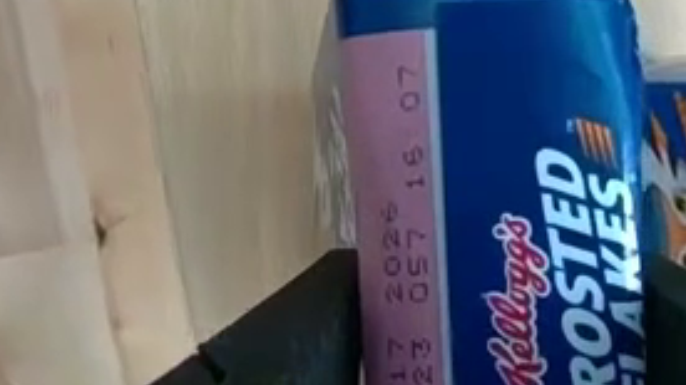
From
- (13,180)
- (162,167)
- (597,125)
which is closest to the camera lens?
(597,125)

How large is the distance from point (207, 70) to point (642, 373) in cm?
14.7

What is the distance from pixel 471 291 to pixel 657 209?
122mm

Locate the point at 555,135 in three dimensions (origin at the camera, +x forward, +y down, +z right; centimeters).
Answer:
(8.3, -0.6, 2.2)

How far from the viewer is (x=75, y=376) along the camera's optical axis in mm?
355

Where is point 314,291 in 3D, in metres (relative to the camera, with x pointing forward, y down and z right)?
(0.092, 0.011, -0.003)

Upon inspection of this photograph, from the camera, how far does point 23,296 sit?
0.34m

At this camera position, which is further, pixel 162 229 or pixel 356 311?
pixel 162 229

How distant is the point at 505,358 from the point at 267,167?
0.447ft

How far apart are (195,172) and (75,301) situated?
0.17 metres

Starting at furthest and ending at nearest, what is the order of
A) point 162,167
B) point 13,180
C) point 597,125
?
point 13,180, point 162,167, point 597,125

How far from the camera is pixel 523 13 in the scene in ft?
0.27

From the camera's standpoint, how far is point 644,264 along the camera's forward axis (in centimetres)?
9.5

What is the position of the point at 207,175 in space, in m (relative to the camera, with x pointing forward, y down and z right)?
(0.210, -0.005, -0.034)

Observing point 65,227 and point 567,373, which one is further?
point 65,227

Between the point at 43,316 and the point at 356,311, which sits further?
the point at 43,316

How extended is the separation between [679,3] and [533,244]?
186 mm

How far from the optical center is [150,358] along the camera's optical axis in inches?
14.22

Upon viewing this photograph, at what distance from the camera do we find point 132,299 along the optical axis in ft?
1.17

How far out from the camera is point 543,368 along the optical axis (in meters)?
0.08

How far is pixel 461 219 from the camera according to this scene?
83 mm

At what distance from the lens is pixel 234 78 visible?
208mm

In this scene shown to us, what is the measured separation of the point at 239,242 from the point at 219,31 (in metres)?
0.06
